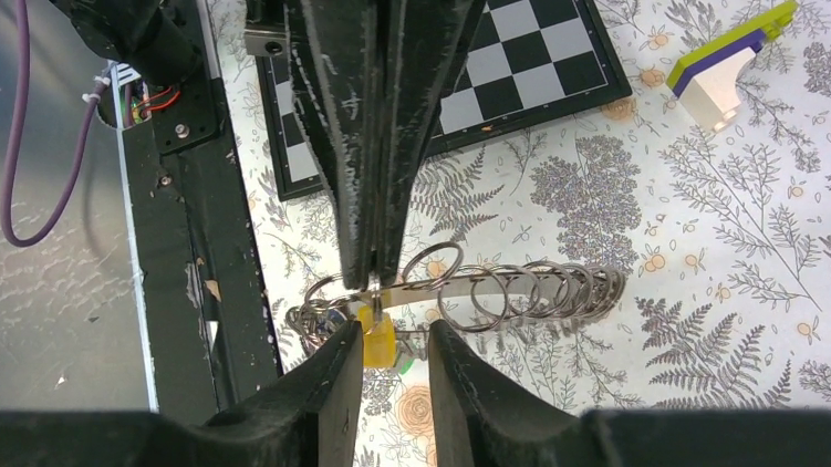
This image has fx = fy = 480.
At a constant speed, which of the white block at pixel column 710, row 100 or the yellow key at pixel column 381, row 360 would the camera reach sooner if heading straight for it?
the yellow key
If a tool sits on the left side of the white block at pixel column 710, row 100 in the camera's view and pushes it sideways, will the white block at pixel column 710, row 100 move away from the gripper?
yes
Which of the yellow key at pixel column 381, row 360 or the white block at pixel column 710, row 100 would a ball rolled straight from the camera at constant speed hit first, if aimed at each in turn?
the yellow key
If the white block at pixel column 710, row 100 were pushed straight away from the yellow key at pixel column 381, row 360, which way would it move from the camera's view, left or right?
right
